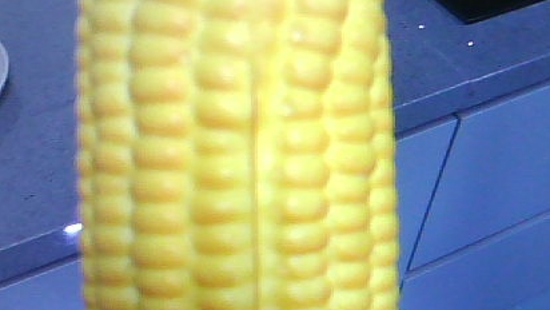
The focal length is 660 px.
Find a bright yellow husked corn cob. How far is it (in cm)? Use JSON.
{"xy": [235, 162], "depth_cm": 8.4}
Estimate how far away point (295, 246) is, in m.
0.087
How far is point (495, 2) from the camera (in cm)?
80.8
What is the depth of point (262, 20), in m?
0.083
